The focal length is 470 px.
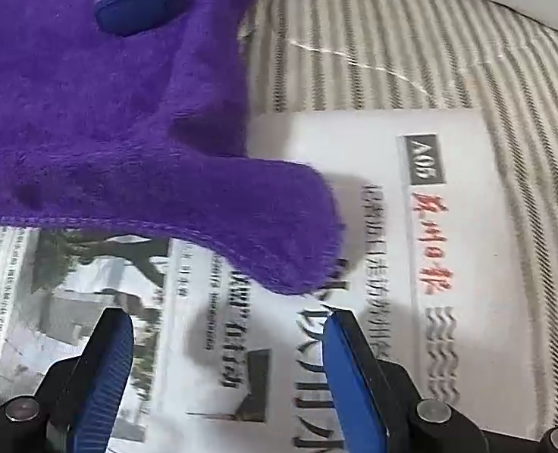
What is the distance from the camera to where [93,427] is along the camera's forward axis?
0.247 feet

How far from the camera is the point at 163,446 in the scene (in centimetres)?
12.5

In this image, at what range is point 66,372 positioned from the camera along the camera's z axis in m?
0.082

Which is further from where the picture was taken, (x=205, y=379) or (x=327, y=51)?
(x=327, y=51)

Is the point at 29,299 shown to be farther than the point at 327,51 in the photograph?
No

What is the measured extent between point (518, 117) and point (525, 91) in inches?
0.70

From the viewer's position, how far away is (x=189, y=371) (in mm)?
137

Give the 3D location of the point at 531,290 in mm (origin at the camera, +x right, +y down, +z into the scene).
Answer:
(85, 22, 139)

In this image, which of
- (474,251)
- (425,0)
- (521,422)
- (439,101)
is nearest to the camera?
(521,422)

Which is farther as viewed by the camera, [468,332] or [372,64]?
[372,64]

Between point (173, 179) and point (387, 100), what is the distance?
10.1cm

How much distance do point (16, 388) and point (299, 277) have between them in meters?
0.103

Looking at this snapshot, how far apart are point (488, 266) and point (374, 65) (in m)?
0.102

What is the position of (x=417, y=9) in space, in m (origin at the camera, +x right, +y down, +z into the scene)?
(0.073, -0.109, 0.212)

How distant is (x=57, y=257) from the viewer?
158 millimetres

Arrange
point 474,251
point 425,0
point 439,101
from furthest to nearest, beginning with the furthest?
point 425,0 → point 439,101 → point 474,251

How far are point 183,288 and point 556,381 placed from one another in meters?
0.127

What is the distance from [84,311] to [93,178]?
0.047 meters

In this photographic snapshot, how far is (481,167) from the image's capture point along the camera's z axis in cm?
15.5

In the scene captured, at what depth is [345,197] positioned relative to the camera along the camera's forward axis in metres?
0.158

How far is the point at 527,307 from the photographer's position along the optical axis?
5.38 inches

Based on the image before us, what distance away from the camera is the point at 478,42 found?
0.199 meters

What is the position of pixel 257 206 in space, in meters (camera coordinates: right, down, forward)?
(-0.006, -0.005, 0.126)
